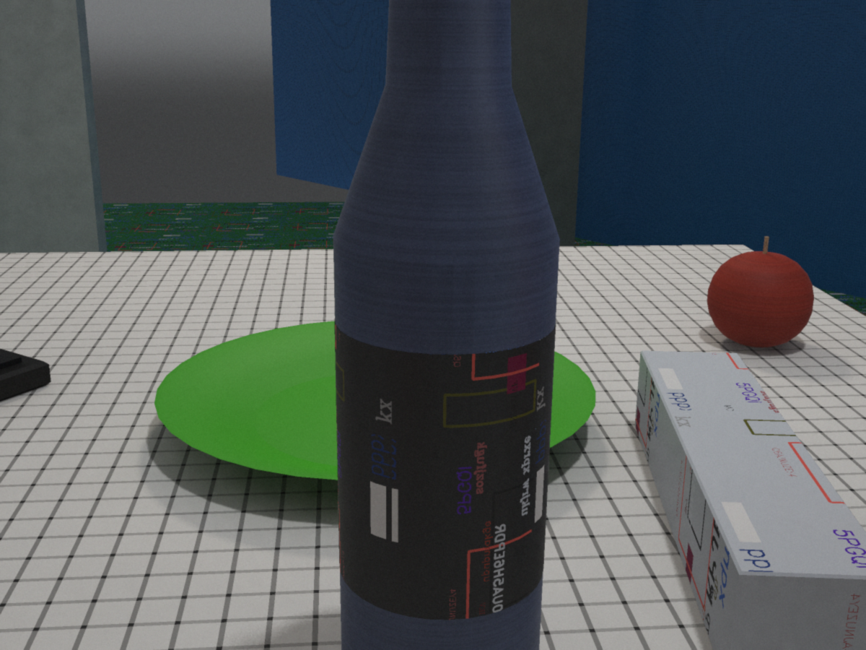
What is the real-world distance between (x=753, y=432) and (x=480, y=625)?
0.549 feet

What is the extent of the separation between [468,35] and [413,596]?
14.4cm

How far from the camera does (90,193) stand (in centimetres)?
298.2

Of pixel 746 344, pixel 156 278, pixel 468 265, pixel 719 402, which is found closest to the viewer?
pixel 468 265

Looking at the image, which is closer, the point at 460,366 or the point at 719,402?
the point at 460,366

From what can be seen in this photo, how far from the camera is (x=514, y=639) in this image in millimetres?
278

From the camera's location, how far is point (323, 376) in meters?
0.542

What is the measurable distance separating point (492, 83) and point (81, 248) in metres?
2.992

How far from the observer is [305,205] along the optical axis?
15.511ft

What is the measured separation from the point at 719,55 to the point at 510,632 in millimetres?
3524

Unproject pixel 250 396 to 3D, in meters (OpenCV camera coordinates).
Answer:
(-0.093, 0.036, 0.507)

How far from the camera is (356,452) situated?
26.4 centimetres

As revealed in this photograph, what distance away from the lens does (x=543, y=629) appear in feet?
1.086

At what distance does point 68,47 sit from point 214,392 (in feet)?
8.738

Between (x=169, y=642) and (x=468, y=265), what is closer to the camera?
(x=468, y=265)

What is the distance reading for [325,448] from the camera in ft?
1.494

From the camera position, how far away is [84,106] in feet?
9.530

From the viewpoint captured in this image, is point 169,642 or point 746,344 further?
point 746,344

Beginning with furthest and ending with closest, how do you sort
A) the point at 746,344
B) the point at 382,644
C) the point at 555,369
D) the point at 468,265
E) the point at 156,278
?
the point at 156,278 > the point at 746,344 > the point at 555,369 > the point at 382,644 > the point at 468,265

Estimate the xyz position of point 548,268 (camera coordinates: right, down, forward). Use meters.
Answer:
(0.029, -0.014, 0.253)

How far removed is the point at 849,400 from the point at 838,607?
260 millimetres

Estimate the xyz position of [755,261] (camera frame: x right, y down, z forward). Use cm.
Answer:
(19.1, -3.7, 59.0)

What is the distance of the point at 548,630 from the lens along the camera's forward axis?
330 mm
